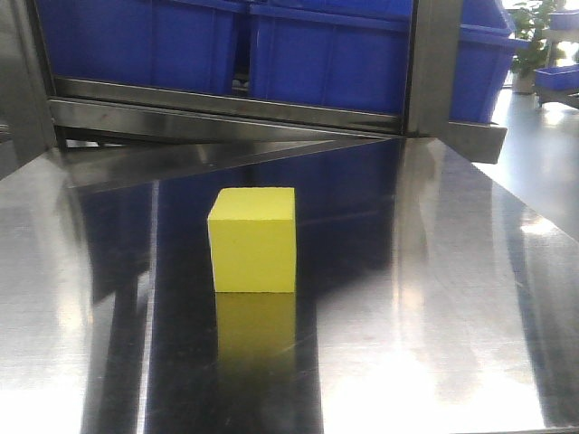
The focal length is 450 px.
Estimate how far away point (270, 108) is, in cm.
75.6
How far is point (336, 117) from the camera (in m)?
0.767
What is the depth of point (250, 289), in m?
0.327
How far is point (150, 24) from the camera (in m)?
0.743
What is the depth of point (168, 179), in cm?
78.6
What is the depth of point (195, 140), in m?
0.721
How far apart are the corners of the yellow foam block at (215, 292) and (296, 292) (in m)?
0.059
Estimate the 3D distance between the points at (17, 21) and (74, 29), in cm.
10.8
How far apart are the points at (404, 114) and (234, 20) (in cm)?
33.6
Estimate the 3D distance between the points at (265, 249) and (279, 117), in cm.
48.7
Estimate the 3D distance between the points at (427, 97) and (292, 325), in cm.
51.2
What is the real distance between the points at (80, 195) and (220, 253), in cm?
57.1
